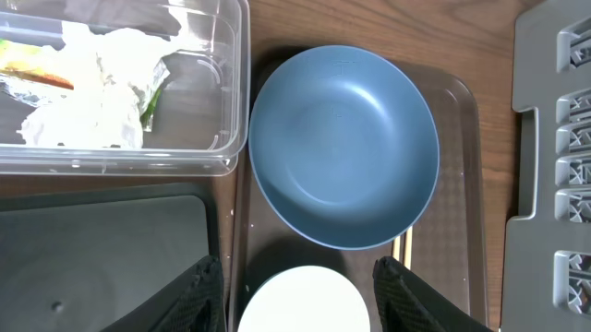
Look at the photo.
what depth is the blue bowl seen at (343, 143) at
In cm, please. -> 33.9 cm.
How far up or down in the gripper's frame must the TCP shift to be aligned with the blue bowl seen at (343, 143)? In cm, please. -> 5.4 cm down.
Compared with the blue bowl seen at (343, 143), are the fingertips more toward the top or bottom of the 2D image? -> Bottom.
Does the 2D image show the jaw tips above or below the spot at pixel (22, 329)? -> Above.
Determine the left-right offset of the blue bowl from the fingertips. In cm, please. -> 5.1 cm right.
